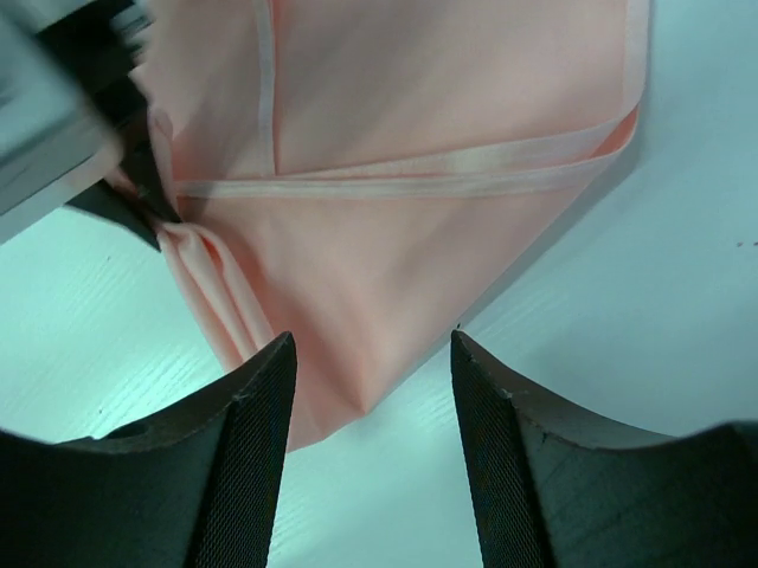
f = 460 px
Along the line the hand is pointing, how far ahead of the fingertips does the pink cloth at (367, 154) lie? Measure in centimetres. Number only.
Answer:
11
